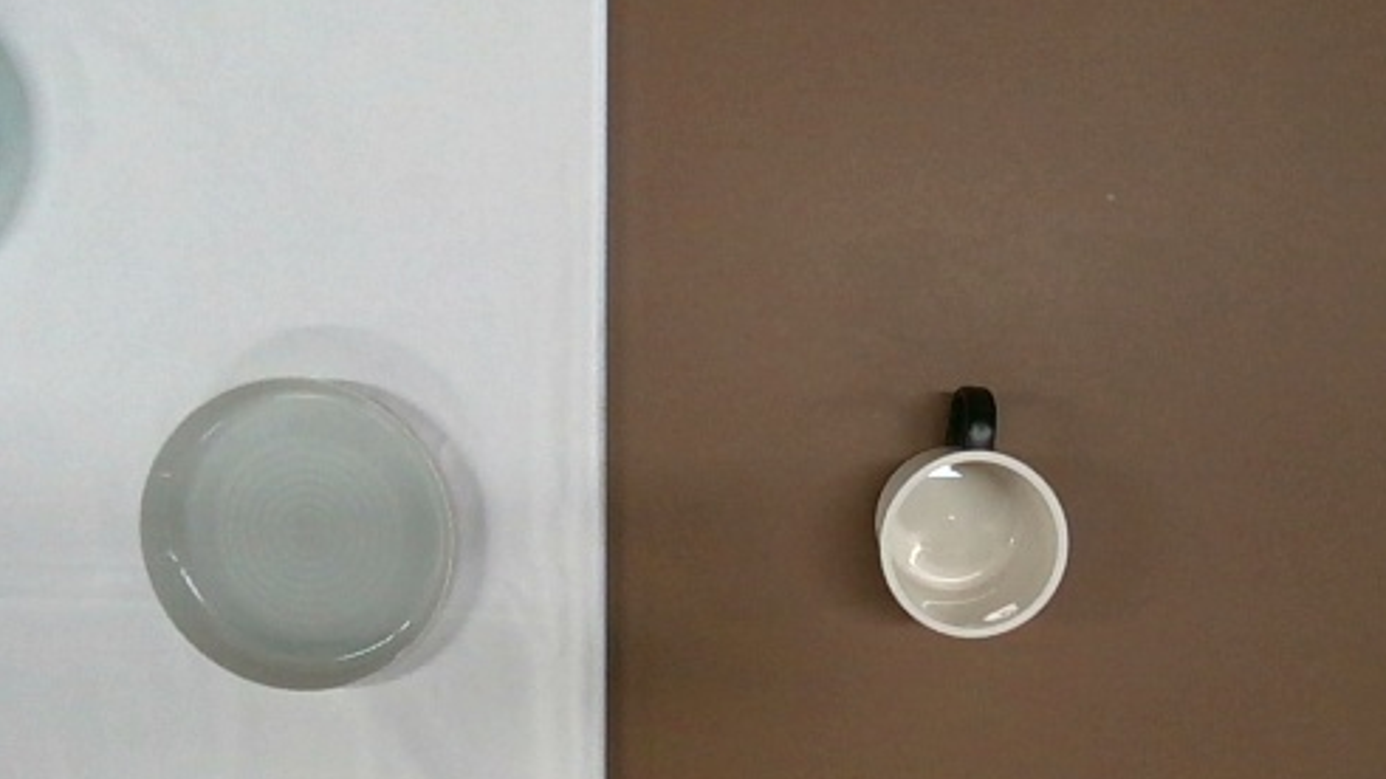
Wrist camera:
Q: how wide would u say the gray plate is
Report lengths in millimetres. Digits only.
A: 189
Q: How far away from the viewer does the white mug sit (millimetres)? Digits only.
A: 631
